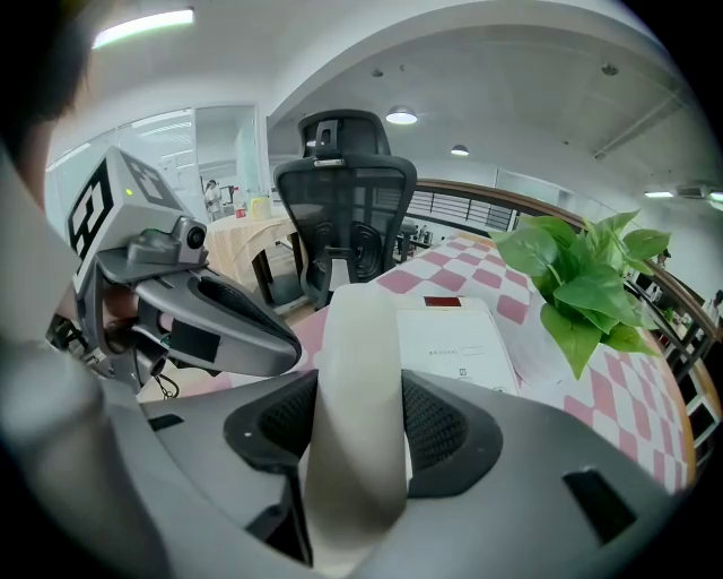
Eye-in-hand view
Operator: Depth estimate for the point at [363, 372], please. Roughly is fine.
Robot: 8 cm.
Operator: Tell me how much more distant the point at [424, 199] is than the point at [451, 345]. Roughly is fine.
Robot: 508 cm.
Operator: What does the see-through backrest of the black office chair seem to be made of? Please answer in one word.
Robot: Mesh
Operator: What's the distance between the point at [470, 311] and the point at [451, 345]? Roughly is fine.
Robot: 5 cm.
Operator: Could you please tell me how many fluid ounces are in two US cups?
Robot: There are 16 US fluid ounces in two US cups.
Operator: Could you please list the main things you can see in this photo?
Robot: Gripper jaws, office chair, checked tablecloth, leafy plant, white objects, ceiling lights
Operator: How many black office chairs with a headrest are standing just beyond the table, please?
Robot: Just one
